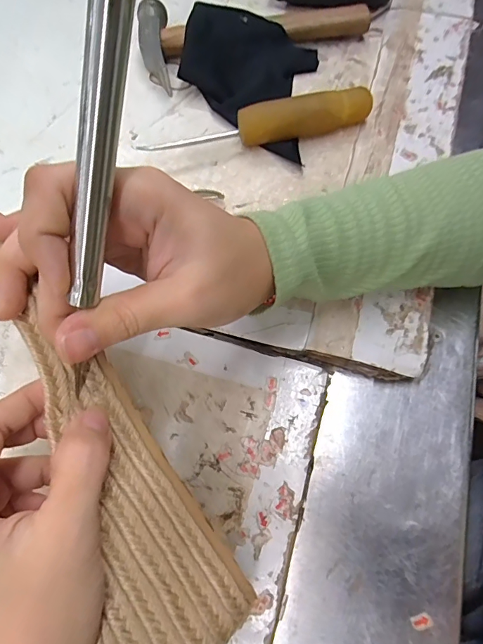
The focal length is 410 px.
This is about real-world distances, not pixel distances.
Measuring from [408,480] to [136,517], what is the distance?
156 millimetres

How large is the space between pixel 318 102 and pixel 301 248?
0.576ft

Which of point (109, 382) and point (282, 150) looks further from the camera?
point (282, 150)

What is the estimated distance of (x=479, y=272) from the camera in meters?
0.25

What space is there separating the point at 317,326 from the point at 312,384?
38 millimetres

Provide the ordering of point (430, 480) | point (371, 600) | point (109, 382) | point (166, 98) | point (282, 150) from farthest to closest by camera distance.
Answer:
point (166, 98) → point (282, 150) → point (430, 480) → point (371, 600) → point (109, 382)

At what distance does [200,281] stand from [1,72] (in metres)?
0.36

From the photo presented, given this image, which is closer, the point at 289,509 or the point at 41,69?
the point at 289,509

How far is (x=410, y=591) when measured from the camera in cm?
21.6

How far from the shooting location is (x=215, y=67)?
34.9cm

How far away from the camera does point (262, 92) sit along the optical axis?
35.0cm

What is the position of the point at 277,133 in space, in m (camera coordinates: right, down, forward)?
(0.027, -0.143, 0.317)

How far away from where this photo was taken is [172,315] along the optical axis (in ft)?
0.55

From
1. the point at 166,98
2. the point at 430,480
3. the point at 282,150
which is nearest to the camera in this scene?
the point at 430,480

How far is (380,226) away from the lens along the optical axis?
8.49 inches

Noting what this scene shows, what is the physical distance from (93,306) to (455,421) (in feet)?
0.73

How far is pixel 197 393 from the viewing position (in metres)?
0.25

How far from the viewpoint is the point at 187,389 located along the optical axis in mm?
253

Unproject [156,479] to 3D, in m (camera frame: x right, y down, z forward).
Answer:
(-0.039, 0.073, 0.190)

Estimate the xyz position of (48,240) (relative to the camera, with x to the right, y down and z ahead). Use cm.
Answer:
(-6.6, -2.8, 14.2)

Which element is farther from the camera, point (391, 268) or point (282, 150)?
point (282, 150)

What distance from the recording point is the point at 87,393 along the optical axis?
18.8 centimetres

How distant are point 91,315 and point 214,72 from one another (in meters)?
0.28
